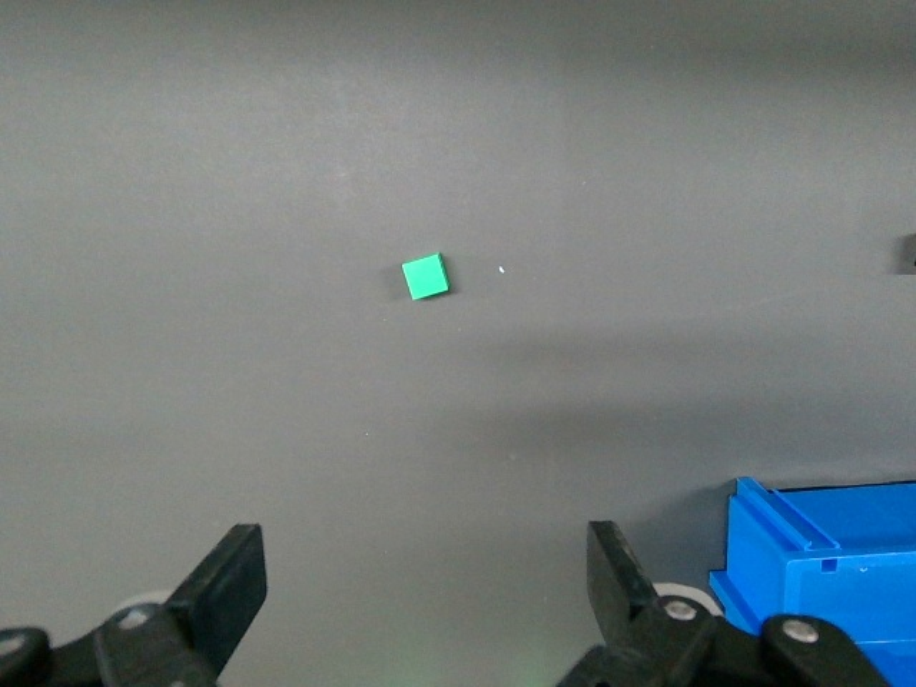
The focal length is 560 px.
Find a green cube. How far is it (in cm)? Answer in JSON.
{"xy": [424, 272], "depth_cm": 53.3}
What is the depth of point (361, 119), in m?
0.518
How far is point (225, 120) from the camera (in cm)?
51.8
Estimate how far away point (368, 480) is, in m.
0.602
